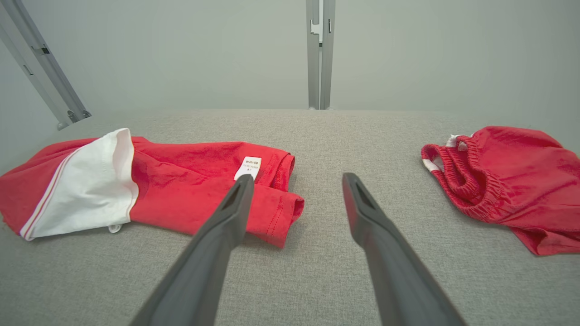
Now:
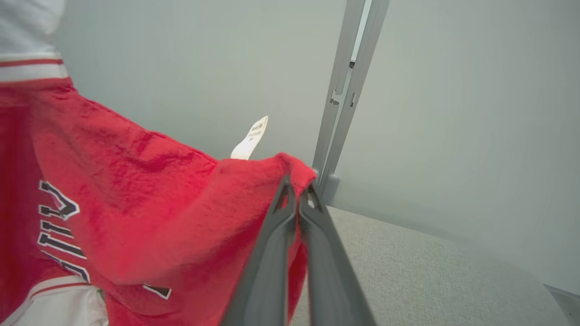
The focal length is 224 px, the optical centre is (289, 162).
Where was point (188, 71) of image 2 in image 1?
[183, 40]
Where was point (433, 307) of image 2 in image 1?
[428, 132]
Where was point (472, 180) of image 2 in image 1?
[451, 75]
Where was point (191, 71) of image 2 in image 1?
[185, 40]
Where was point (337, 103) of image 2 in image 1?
[317, 34]
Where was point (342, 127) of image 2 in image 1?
[327, 55]
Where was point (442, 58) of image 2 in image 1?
out of view
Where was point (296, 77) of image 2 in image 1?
[277, 18]
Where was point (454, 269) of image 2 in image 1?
[443, 115]
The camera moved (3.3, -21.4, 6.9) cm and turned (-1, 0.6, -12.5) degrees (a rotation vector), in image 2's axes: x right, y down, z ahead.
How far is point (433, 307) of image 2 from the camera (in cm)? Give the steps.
Same point in image 1: (428, 132)
Lens distortion: small
Corrected for the turn = (428, 132) rotated by (1, -0.6, 12.5) degrees = (429, 159)
Parallax in y = 159 - 307 = -148 px
Pixels from centre = 159 - 162 = -3 px
Depth = (focal length * move down - pixels from centre * move ahead) / parallax = (224 * (-21.4) - (-3) * 6.9) / (-148) = (-4793.6 - (-20.7)) / (-148) = -4772.9 / (-148) = 32.2 cm
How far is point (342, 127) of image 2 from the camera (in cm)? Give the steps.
Same point in image 1: (327, 55)
Lens distortion: small
Corrected for the turn = (327, 55) rotated by (1, -0.6, 12.5) degrees = (348, 61)
Parallax in y = 61 - 127 = -66 px
Pixels from centre = 61 - 162 = -101 px
Depth = (focal length * move down - pixels from centre * move ahead) / parallax = (224 * (-21.4) - (-101) * 6.9) / (-66) = (-4793.6 - (-696.9)) / (-66) = -4096.7 / (-66) = 62.1 cm
